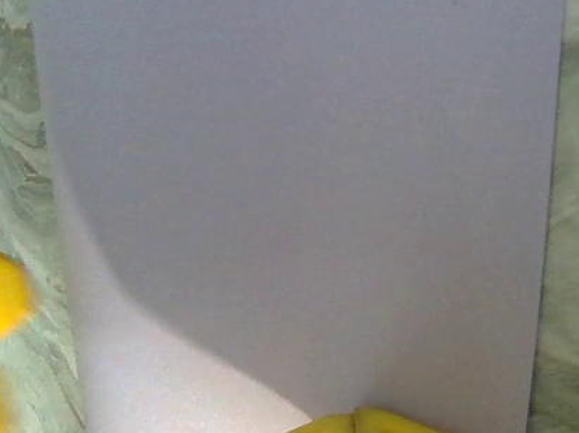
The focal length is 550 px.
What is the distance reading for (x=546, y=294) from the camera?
0.218ft

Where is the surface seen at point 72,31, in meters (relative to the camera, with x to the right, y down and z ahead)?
(-0.054, -0.047, 0.145)

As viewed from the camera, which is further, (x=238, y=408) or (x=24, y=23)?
(x=24, y=23)

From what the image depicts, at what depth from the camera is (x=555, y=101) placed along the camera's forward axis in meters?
0.06

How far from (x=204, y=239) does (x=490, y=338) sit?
6.5 cm

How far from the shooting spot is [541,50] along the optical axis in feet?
0.21

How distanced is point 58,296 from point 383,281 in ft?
0.43

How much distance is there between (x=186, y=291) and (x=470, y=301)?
0.07 metres

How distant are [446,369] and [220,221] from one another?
5.5cm

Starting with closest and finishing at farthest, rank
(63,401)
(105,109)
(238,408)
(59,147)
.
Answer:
(238,408)
(105,109)
(59,147)
(63,401)

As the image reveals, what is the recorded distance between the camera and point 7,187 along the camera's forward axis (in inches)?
7.65

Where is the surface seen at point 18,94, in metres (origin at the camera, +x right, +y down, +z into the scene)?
(-0.081, -0.037, 0.174)

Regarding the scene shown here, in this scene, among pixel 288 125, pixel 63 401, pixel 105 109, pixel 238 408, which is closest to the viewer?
pixel 288 125

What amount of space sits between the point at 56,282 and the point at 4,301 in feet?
0.14

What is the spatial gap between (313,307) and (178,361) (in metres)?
0.05

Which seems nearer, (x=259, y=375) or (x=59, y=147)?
(x=259, y=375)

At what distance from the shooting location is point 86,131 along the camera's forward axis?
0.488ft

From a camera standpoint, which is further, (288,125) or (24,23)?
(24,23)

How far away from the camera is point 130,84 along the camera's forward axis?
0.426ft

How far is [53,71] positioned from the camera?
155 mm

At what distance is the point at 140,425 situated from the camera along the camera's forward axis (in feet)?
0.51

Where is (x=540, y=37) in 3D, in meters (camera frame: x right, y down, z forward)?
(0.030, -0.021, 0.062)

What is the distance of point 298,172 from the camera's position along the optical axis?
0.310ft
